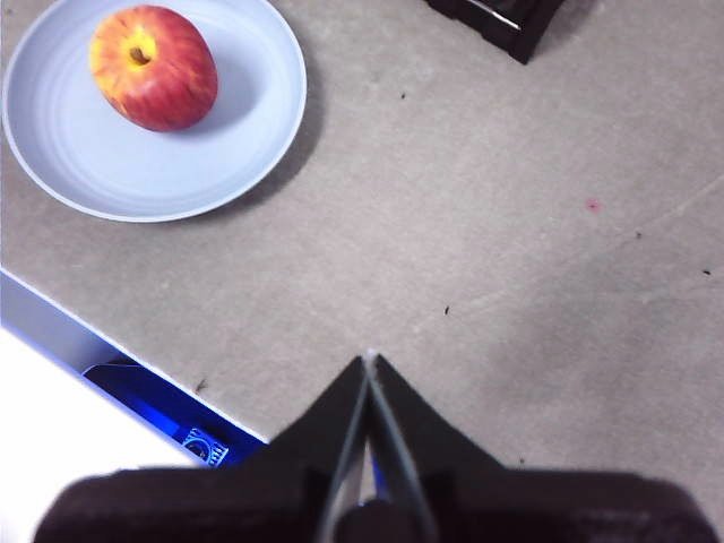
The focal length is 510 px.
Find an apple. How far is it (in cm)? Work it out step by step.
Pixel: (154, 68)
Endpoints: (102, 93), (206, 45)
Span in the image = √((206 − 102)² + (93 − 45)²) = 115 px
Physical span ≈ 6.6 cm
Distance from the camera = focal length × physical span / span in the image = 510 × 6.6 / 115 = 29.3 cm
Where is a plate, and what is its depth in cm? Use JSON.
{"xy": [227, 136], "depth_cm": 36.4}
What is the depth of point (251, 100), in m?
0.375
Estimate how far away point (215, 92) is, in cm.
33.2
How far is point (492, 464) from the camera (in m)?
0.080
